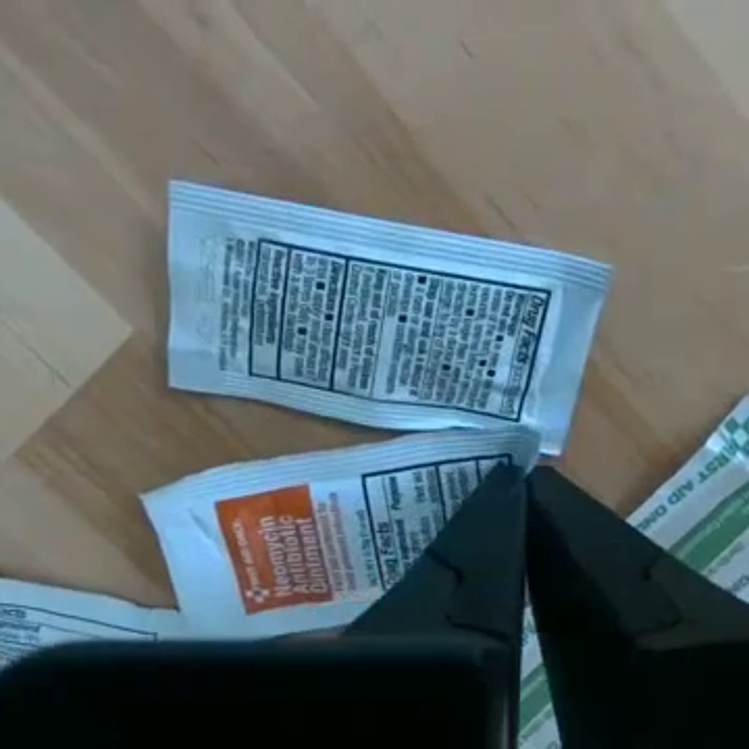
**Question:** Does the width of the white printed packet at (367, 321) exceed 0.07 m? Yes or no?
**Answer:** No.

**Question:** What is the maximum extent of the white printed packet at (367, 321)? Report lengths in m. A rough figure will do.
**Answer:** 0.06 m.

